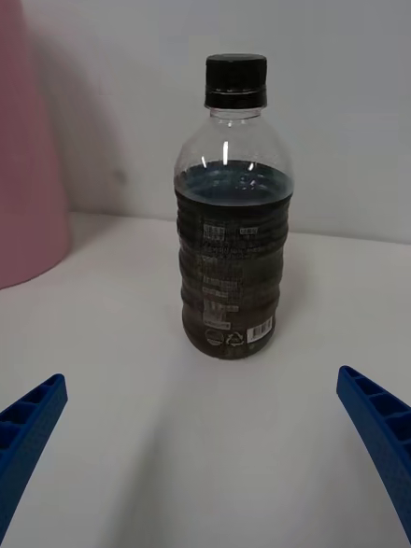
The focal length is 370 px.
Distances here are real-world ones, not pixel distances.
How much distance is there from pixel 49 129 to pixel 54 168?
0.04 m

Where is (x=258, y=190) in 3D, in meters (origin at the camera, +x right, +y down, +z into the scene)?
(0.027, -0.042, 0.189)

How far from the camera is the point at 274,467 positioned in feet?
0.64

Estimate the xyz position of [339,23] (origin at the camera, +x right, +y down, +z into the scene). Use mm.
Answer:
(110, -206, 301)

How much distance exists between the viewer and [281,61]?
32.4cm

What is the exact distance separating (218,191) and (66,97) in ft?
0.91

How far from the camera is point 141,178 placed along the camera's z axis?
412 millimetres

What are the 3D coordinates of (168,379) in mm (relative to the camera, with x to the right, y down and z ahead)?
(-24, 70, 243)

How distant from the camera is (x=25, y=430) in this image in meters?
0.10

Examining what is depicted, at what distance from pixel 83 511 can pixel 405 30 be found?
400mm

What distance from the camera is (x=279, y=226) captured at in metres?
0.21

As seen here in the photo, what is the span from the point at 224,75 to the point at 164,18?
20.9 cm

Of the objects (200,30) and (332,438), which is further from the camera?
(200,30)

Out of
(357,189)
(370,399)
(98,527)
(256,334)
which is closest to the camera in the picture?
(370,399)

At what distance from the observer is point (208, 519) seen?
0.17m

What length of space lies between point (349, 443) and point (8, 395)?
0.691 feet

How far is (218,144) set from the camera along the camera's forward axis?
0.614 ft

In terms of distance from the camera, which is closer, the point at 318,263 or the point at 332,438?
the point at 332,438

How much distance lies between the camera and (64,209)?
1.222ft

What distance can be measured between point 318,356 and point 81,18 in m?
0.36

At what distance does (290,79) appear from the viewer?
1.086 ft

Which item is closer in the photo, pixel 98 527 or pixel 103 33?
pixel 98 527

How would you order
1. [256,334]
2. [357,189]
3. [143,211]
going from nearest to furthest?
[256,334]
[357,189]
[143,211]
